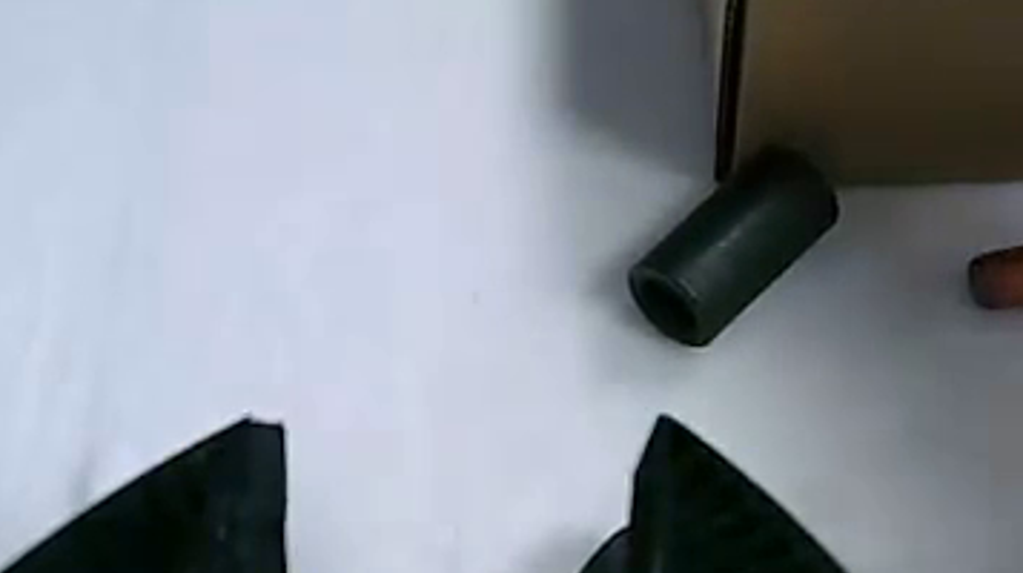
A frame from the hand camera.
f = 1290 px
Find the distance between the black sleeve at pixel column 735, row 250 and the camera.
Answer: 21.0 centimetres
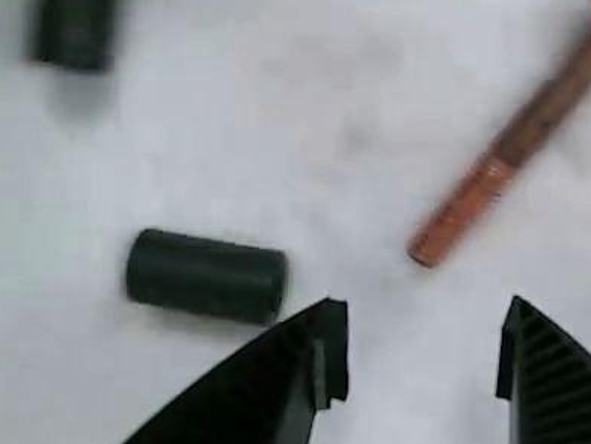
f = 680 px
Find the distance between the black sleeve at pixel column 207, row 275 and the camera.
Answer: 15.6 centimetres
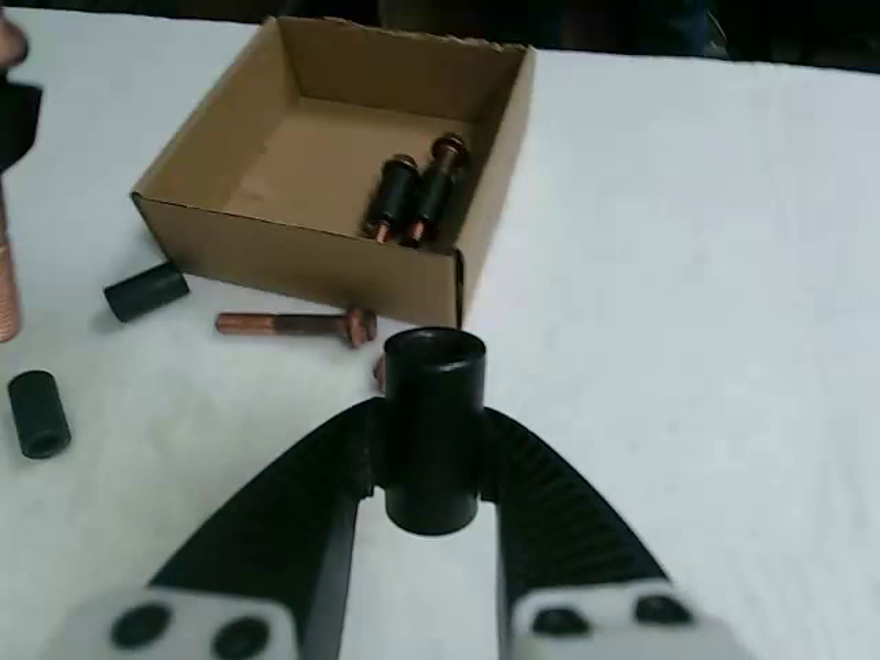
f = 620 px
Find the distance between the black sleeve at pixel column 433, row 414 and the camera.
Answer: 12.1 centimetres
